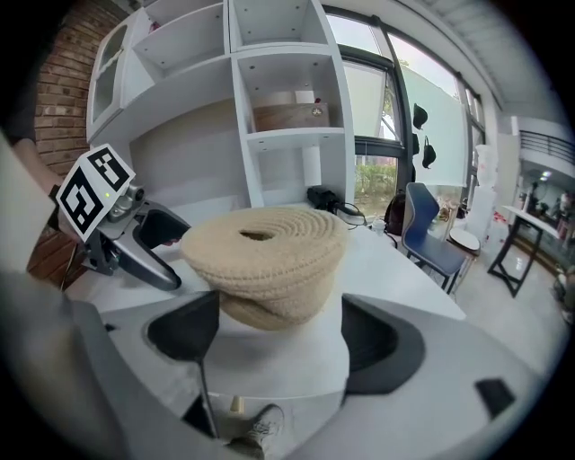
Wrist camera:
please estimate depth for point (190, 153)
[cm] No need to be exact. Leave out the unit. 56
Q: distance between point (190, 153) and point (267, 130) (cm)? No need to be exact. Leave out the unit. 53
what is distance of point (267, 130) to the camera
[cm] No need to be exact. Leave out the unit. 30
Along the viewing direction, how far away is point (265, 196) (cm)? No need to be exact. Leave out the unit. 59
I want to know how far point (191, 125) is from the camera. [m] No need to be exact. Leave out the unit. 0.50
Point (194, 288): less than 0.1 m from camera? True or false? false
